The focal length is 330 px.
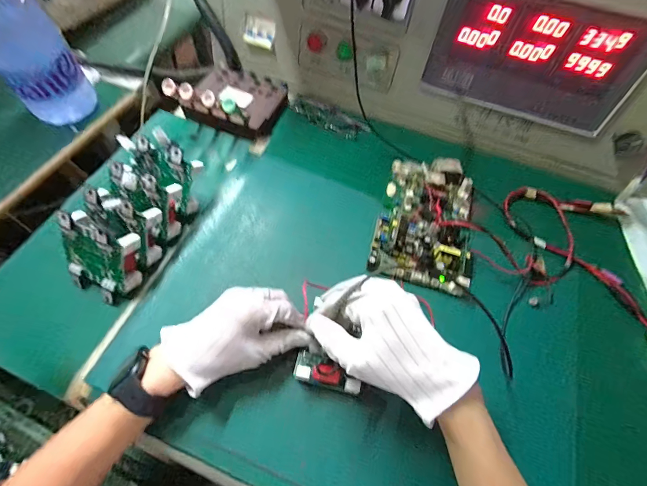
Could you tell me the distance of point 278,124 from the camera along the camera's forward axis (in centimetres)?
54.9

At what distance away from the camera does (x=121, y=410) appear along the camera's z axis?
30.2 centimetres

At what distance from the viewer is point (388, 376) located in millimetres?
255

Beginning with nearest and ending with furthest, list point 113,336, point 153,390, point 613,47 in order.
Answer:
1. point 153,390
2. point 113,336
3. point 613,47

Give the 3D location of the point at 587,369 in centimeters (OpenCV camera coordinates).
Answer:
(30.0, 14.4, 37.4)

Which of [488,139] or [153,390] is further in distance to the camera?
[488,139]

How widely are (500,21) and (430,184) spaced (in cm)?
22.5

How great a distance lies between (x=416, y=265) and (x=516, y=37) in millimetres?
329

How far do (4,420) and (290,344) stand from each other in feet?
2.240

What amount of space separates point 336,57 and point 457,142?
0.237 metres

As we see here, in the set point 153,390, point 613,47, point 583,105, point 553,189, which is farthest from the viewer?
point 553,189

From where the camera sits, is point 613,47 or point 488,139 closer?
point 613,47

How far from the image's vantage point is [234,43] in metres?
0.567

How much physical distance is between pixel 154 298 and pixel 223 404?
0.484 feet

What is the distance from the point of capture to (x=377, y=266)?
16.72 inches

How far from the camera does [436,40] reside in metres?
0.466

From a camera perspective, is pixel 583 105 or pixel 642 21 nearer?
pixel 642 21

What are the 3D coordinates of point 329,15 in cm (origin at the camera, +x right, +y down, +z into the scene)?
(0.9, -33.6, 48.8)

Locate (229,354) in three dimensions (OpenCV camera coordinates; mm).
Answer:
(-88, 105, 311)

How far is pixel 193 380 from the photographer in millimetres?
301

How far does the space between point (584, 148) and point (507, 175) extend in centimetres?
10.4

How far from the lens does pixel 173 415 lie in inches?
13.00

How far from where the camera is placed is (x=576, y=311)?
0.405 meters
